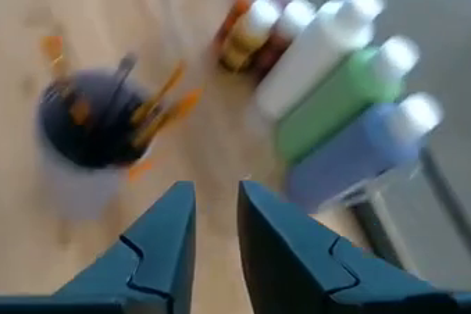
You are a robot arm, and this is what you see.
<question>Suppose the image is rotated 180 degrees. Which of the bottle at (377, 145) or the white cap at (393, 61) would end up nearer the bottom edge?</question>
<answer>The white cap</answer>
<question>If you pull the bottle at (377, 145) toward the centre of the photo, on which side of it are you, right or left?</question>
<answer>Left</answer>
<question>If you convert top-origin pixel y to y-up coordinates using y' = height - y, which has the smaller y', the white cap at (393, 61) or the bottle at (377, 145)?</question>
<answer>The bottle</answer>
